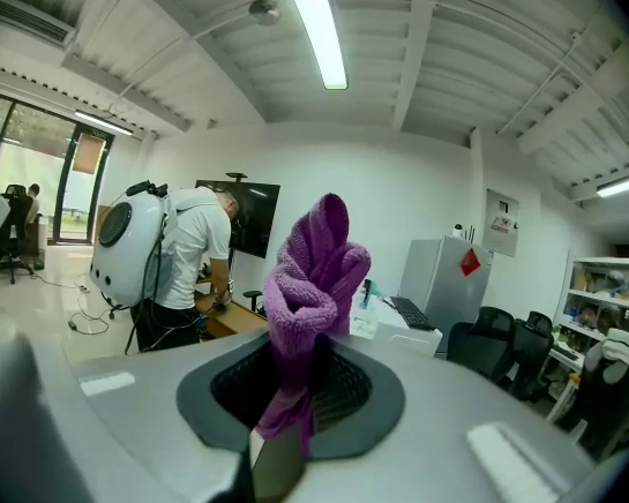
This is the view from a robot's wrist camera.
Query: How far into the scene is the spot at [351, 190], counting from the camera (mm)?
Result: 1629 millimetres
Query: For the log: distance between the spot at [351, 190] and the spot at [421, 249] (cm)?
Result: 83.5 centimetres
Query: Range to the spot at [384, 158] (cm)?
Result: 155.0 centimetres
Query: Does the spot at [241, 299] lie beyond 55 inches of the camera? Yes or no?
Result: Yes
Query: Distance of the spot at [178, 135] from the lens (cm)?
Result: 221.5 centimetres
